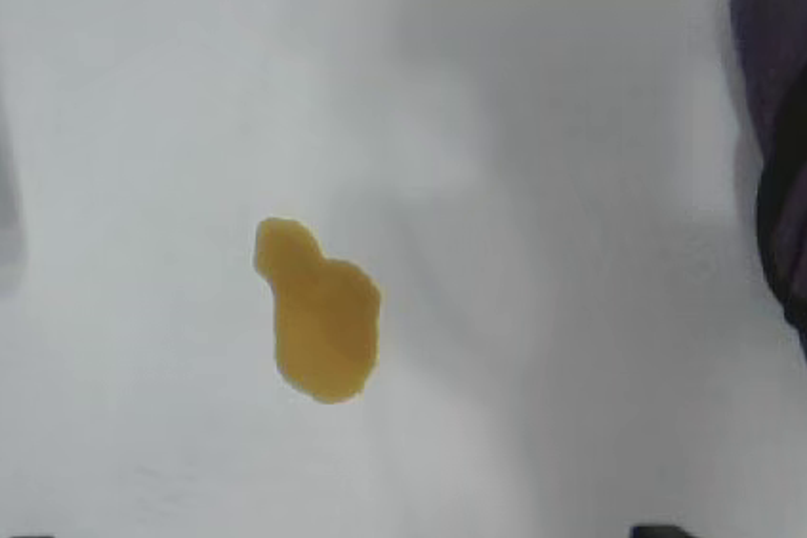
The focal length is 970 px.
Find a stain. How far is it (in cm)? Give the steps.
Location: (329, 302)
Edges: (305, 226), (344, 399)
Size in pixels = sqrt((344 - 305)^2 + (399 - 226)^2) = 177 px
Real size: about 6.8 cm
Depth = focal length * real size / size in pixels = 970 * 6.8 / 177 = 37.3 cm
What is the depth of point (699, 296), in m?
0.281
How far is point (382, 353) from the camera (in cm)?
35.5
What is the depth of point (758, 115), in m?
0.240
